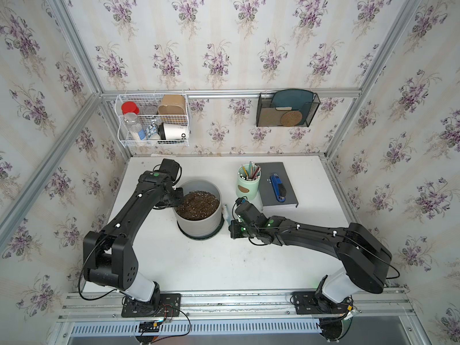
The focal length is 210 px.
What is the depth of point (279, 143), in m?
1.228
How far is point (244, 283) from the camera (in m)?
0.835
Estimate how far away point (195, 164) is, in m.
1.266
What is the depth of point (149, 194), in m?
0.547
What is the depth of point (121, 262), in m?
0.425
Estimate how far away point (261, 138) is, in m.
1.200
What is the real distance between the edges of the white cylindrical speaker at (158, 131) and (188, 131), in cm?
13.1
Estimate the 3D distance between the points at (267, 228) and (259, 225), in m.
0.034
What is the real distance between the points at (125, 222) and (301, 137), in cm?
104.1
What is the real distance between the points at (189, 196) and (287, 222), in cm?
46.4
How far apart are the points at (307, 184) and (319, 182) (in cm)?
6.8
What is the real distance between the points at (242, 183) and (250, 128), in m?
0.369
